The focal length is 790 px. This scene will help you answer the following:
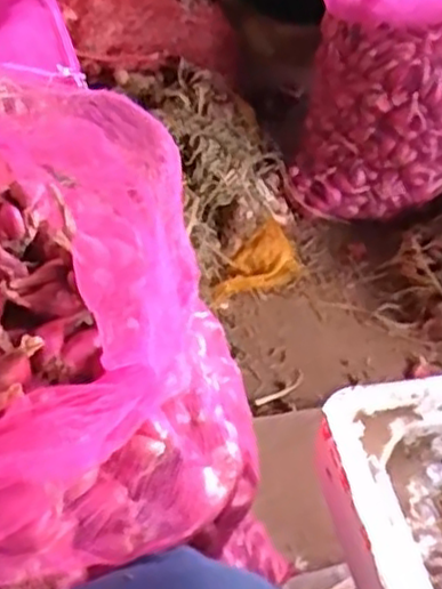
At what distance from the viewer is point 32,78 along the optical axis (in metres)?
1.121

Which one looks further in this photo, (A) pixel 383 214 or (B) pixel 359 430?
(A) pixel 383 214

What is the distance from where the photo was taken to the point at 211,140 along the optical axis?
124.0cm

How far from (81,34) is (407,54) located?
601 millimetres

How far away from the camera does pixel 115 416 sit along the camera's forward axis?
1.349 ft

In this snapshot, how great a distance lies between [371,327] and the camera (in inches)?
45.31

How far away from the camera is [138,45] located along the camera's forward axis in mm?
1425

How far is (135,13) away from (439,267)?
2.296 ft

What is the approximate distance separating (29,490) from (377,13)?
95.1 centimetres

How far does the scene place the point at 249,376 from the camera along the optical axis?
1.086 metres

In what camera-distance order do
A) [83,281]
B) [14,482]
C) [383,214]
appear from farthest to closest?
[383,214], [83,281], [14,482]

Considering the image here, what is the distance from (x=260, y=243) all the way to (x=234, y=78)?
437 mm

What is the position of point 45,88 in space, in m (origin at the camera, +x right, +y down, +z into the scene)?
(-0.253, -0.296, 1.114)

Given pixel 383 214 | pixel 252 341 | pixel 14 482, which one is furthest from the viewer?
pixel 383 214

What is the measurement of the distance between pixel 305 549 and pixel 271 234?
19.81 inches

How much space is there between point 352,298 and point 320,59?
38.8 cm

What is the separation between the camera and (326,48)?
3.958 feet

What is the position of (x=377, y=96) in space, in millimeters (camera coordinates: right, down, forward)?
(239, -303, 1174)

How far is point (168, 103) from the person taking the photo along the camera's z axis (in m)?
1.343

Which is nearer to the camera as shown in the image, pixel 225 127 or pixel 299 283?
pixel 299 283

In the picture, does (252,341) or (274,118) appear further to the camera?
(274,118)

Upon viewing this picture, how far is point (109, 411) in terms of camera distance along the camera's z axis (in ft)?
1.338

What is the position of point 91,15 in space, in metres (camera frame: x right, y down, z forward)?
(-0.233, -0.503, 1.384)
